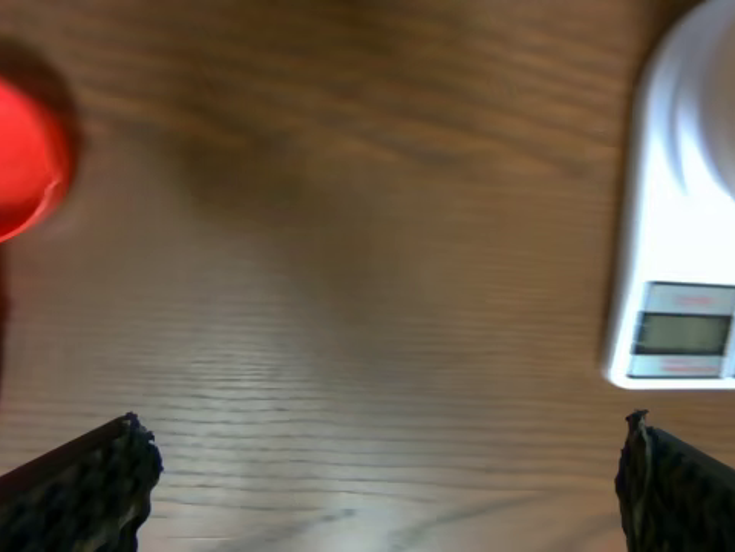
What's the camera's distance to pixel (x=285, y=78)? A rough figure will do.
Close to 23 cm.
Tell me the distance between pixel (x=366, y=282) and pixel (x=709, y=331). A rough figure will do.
It comes to 20 cm.
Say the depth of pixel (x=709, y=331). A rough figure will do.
Roughly 27 cm from the viewpoint.
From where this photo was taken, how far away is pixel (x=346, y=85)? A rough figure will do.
The camera is 24 cm from pixel (x=346, y=85).
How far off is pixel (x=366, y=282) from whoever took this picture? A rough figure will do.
Close to 25 cm.
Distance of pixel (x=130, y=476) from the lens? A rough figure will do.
It's about 9 cm away.
